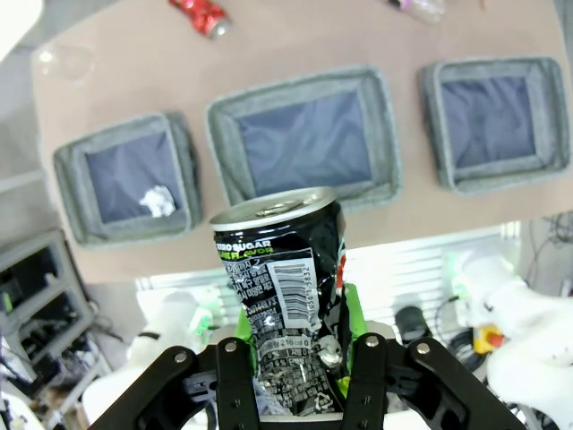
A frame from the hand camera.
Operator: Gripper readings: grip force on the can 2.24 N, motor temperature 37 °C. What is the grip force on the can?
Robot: 2.24 N
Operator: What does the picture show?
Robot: A gripper holds a crumpled black drink can above a table with fabric-lined bins and a few pieces of litter.
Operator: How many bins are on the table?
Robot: There are three bins.
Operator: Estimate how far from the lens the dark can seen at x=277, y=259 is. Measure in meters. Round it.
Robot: 0.11m from the camera.
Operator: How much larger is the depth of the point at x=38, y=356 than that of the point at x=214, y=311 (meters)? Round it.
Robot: My estimate is 0.38m.
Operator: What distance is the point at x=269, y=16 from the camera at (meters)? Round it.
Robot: About 0.50m from the camera.
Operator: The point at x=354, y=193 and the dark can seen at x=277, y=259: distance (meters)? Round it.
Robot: About 0.47m, straight-line.
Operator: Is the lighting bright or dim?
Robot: Bright
